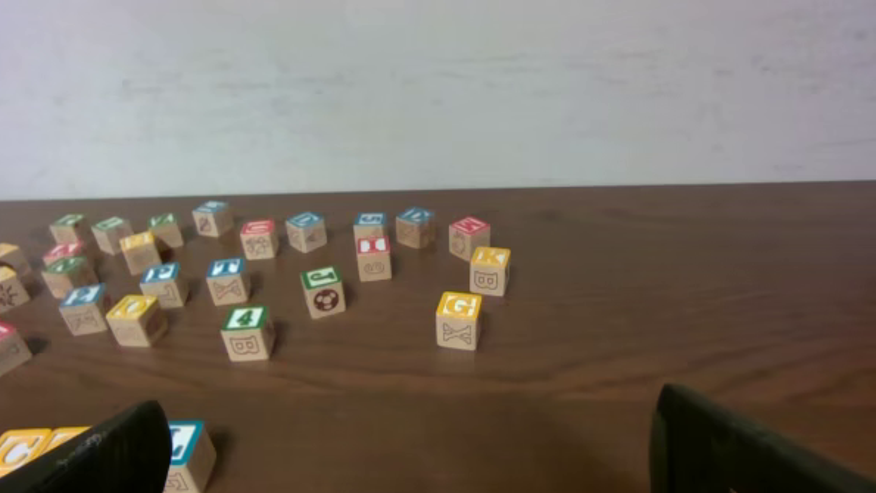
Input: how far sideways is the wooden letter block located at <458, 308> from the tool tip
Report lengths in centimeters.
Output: For the wooden letter block located at <458, 308>: 4.1 centimeters right.
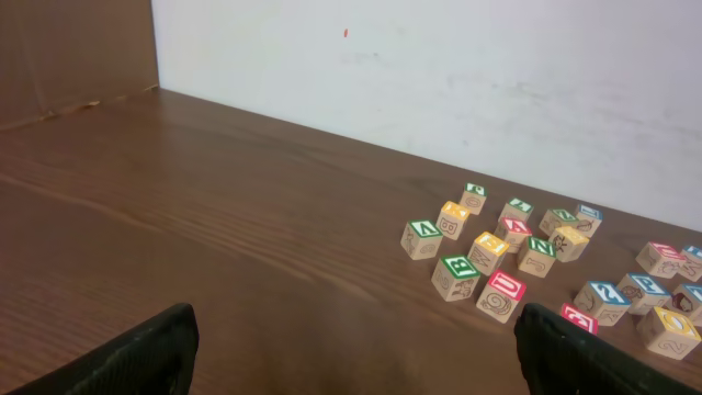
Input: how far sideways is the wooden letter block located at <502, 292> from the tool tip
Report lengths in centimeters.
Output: For the wooden letter block located at <502, 292>: 13.4 centimeters right.
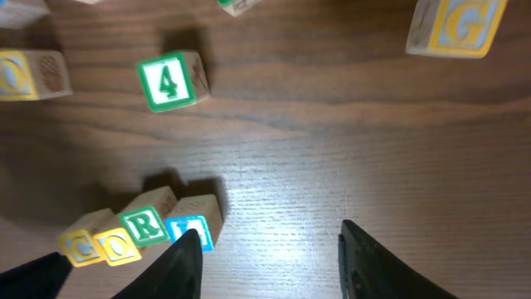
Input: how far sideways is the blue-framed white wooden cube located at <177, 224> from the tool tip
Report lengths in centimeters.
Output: For the blue-framed white wooden cube located at <177, 224>: 6.0 centimeters left.
